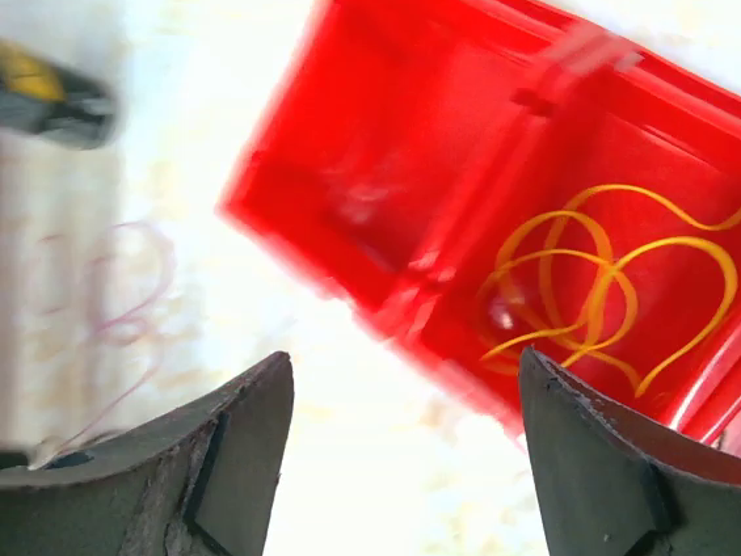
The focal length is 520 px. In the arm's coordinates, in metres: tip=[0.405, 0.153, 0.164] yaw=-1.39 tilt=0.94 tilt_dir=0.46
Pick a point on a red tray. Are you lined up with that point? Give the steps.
Red tray: at (450, 106)
Spot straight below the gripper: (504, 330)
Error right in the image ≈ -0.033 m
Error up in the image ≈ 0.133 m
Image right, in the arm's axes = (cos(yaw), sin(yaw)) = (cos(-1.39), sin(-1.39)) = (0.180, -0.984)
Image up, in the arm's axes = (-sin(yaw), cos(yaw)) = (0.984, 0.180)
Move = error right · image right + error up · image up = -0.033 · (0.180, -0.984) + 0.133 · (0.984, 0.180) = (0.125, 0.056) m
Goal = tip + move = (0.405, 0.153) + (0.125, 0.056) = (0.530, 0.209) m
Distance to move = √(0.125² + 0.056²) = 0.137 m
Lined up (within 0.02 m)? 0.137 ≥ 0.02, so no
